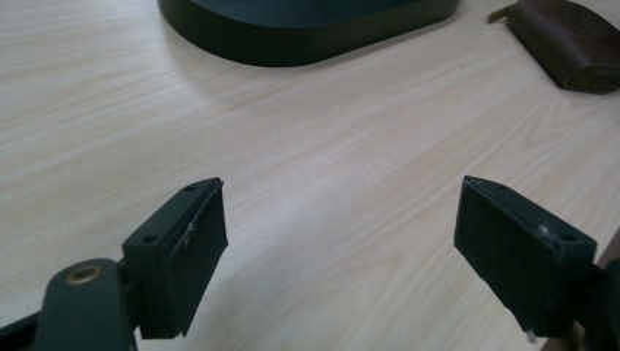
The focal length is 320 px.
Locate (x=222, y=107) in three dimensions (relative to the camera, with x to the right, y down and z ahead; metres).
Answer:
(-0.050, -0.039, 0.183)

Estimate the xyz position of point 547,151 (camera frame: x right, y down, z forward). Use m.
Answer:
(0.167, -0.017, 0.222)

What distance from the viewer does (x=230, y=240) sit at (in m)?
0.14

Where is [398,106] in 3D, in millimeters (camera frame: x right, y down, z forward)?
(60, -47, 214)

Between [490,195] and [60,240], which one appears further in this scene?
[60,240]

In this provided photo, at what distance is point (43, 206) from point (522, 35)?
37.8cm

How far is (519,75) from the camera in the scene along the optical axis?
0.877ft

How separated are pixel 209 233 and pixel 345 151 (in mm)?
113

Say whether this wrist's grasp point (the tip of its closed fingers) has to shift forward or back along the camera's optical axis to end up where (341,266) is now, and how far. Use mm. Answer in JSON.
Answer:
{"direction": "forward", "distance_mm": 35}

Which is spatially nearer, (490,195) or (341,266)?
(490,195)

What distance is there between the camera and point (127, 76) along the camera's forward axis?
0.593 feet

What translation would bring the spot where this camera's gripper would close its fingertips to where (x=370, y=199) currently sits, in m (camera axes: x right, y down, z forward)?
(0.023, 0.005, 0.057)

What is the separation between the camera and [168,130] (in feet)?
0.55

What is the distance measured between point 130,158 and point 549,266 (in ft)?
0.55

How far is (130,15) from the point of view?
0.21 metres

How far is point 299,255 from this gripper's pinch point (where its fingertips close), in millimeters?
47

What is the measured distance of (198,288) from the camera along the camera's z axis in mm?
78

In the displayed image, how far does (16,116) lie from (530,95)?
338 millimetres

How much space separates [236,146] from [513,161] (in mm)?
179

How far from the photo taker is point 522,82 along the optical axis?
0.26 meters

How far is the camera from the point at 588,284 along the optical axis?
63 millimetres

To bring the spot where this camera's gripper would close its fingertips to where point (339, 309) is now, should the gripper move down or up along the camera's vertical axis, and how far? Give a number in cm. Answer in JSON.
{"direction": "down", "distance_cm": 5.1}

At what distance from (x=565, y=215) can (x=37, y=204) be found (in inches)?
11.01

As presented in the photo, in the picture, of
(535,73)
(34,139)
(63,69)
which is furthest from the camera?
(535,73)

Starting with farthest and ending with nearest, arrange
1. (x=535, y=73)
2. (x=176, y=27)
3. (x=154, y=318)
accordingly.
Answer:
(x=535, y=73)
(x=176, y=27)
(x=154, y=318)

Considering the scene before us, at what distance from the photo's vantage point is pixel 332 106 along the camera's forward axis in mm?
202

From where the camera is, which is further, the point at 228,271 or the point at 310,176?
the point at 310,176
